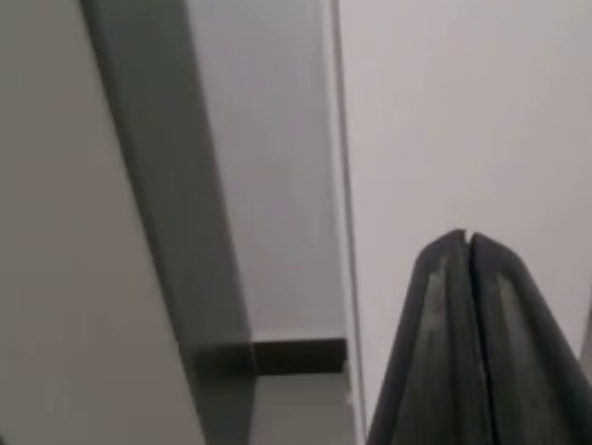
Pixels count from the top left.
> Camera-wise, the point at column 173, row 184 or the point at column 271, row 229, which is closer?
The point at column 173, row 184
> How far is the point at column 586, row 191 from where the picture was taken (mm)?
604 mm
> please estimate depth for the point at column 566, row 77
Answer in mm.
549 mm
> Range to the point at column 293, row 267 (mm)?
1003 mm
> How far is the point at column 3, row 50 from where the picture was taken (mm)?
581 mm
